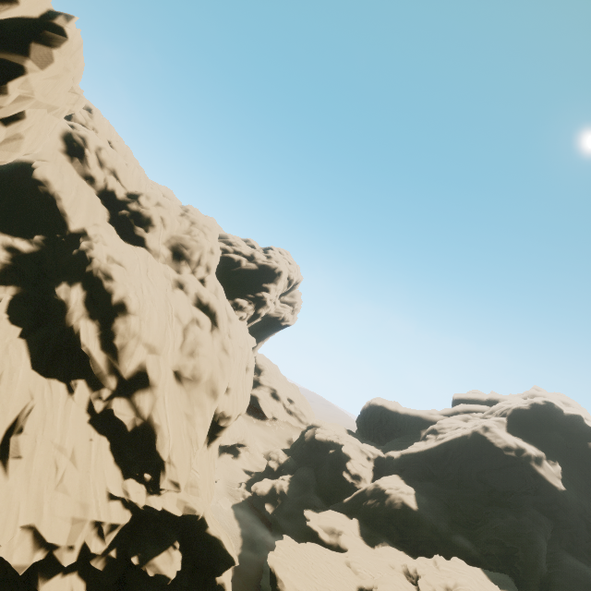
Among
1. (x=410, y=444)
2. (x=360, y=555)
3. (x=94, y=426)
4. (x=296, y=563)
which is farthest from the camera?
(x=410, y=444)

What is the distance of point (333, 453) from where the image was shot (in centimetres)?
6041

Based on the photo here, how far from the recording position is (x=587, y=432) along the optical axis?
58.3m

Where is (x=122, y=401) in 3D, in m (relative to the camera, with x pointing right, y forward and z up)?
(-12.30, 20.98, -7.51)

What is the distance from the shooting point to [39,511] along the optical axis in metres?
15.0

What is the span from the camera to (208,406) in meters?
25.1

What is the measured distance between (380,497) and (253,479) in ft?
100

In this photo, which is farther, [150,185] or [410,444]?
[410,444]

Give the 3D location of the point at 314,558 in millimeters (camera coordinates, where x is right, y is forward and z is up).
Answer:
(2126, 33188, -29506)

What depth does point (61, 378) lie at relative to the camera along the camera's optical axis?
63.5 ft

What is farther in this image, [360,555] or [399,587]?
[360,555]

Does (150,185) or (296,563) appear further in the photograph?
(150,185)

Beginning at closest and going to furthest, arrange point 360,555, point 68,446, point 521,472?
point 68,446 → point 360,555 → point 521,472

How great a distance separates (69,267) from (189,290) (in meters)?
10.2

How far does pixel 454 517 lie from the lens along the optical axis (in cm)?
4769

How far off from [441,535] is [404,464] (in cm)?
1341

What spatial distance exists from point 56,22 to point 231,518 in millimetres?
64257

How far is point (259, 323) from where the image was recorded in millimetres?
59250

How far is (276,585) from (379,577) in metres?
12.5

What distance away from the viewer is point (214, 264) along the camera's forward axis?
120 ft

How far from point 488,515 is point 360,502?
64.6ft

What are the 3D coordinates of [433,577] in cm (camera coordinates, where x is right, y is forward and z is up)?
(1552, 3322, -3171)

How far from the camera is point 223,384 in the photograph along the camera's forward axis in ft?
88.6
